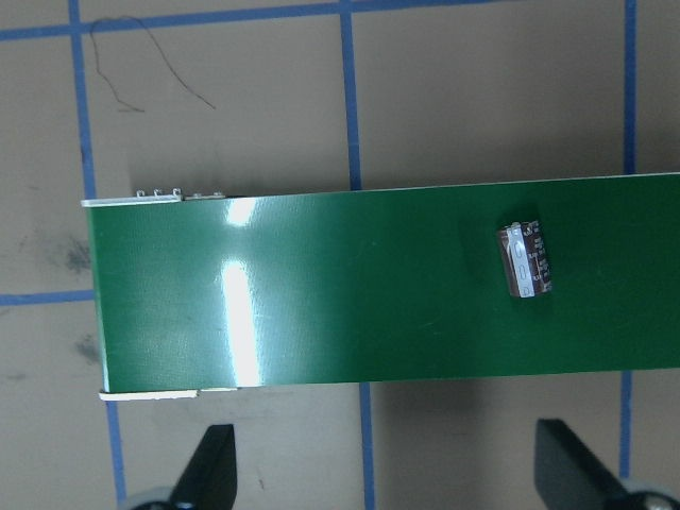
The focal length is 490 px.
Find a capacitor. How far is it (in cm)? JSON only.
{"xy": [521, 239], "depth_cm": 36.0}
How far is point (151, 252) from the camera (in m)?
0.386
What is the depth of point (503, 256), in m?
0.372
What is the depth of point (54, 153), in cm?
44.9
